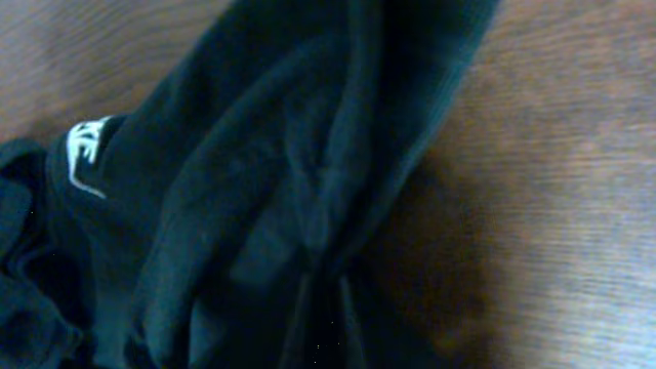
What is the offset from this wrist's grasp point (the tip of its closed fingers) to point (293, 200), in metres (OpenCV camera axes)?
(-0.009, -0.030, 0.003)

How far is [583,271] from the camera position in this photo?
71 mm

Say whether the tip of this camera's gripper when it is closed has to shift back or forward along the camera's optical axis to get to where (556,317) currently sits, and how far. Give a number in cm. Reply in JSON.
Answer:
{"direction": "back", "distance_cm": 2.0}

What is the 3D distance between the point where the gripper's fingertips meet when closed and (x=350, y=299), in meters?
0.029

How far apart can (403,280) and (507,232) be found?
30 millimetres

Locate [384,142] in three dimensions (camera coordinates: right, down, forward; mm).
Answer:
(16, -11, 87)

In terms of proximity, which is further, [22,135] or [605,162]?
[22,135]

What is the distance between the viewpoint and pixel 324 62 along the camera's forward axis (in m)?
0.092

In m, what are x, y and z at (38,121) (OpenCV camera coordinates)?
(-0.159, -0.034, 0.183)

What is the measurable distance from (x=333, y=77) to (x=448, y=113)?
3.2 cm

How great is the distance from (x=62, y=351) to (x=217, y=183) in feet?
0.443

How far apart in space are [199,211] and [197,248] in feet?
0.040

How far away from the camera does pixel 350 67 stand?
0.089 meters

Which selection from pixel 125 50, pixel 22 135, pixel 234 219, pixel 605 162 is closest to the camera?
pixel 605 162

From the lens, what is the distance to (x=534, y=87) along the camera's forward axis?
0.072 m

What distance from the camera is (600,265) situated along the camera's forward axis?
70 millimetres

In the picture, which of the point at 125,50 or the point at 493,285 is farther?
the point at 125,50

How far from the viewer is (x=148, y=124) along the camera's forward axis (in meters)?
0.108

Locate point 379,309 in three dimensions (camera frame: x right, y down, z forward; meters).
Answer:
(0.010, 0.024, 0.063)

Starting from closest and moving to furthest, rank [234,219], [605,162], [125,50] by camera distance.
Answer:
[605,162]
[234,219]
[125,50]

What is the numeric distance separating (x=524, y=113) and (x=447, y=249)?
0.037 meters

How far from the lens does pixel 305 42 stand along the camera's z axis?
0.310 feet

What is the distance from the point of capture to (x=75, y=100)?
0.162 m

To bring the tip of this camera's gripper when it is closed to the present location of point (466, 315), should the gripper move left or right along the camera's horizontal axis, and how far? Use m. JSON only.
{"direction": "right", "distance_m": 0.036}

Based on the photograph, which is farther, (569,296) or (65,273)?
(65,273)

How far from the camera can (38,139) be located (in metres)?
0.186

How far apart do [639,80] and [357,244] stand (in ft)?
0.227
